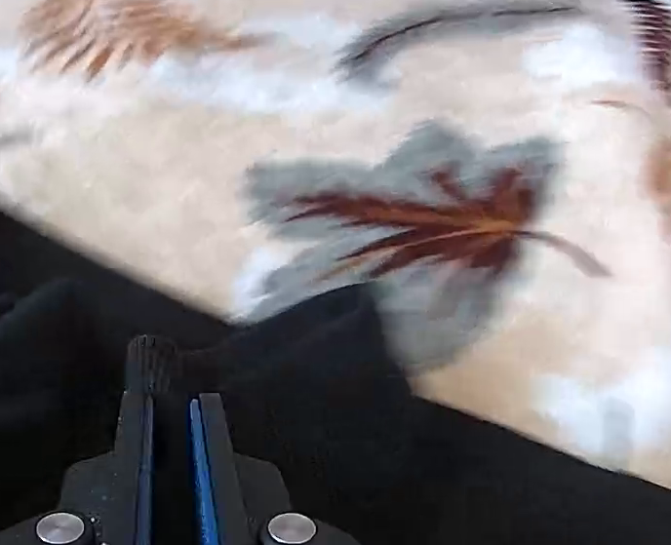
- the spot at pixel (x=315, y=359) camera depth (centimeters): 17
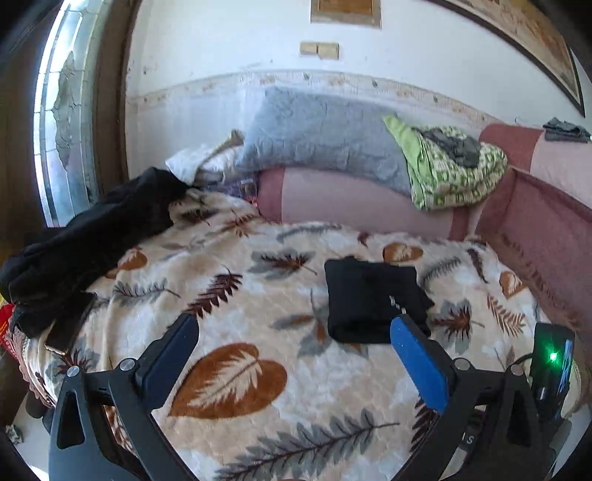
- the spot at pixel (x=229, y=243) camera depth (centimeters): 56
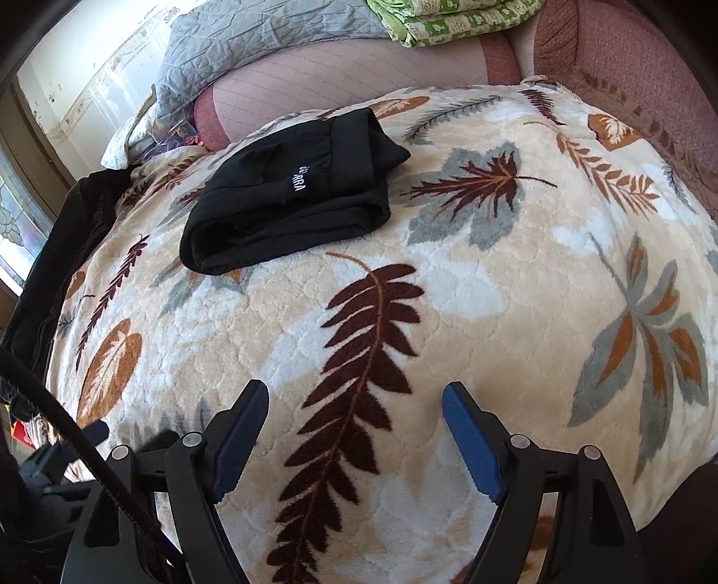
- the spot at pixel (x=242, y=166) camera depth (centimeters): 22
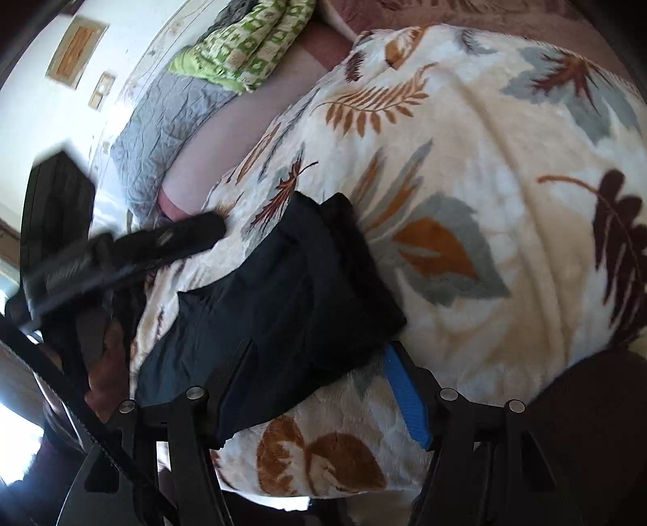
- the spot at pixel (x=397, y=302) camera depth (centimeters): 13
